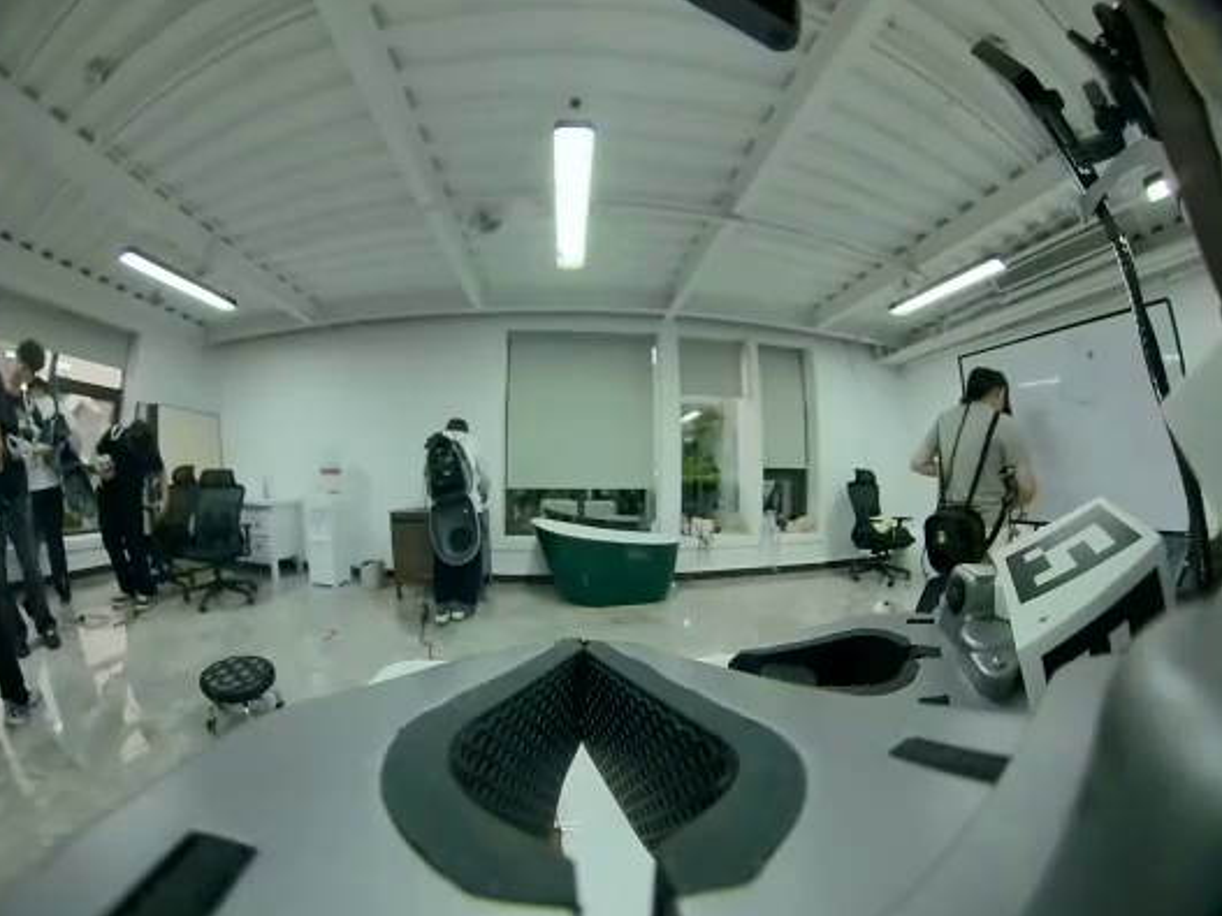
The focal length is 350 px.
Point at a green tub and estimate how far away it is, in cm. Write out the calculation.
Location: (629, 557)
Edges: (543, 558), (674, 576)
Span in the image = √((674 − 543)² + (576 − 558)²) = 132 px
True span ≈ 112.6 cm
Distance = focal length × true span / span in the image = 350 × 112.6 / 132 = 298.6 cm
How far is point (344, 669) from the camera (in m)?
1.599
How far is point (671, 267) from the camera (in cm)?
290.1
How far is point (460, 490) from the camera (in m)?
2.297
